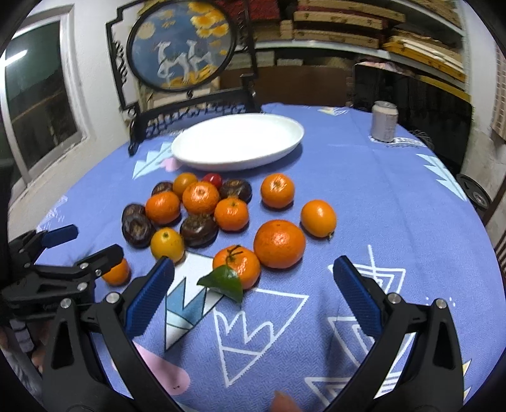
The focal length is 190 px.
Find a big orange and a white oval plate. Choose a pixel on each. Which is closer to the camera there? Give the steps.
Big orange: pixel (280, 242), depth ~ 15.2 cm
White oval plate: pixel (246, 140), depth ~ 38.8 cm
Compare the depths: 15.2 < 38.8
Closer to the camera: big orange
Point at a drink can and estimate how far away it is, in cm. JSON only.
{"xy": [385, 113], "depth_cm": 32.6}
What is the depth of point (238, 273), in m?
0.14
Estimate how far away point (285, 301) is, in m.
0.15
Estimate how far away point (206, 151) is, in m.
0.37
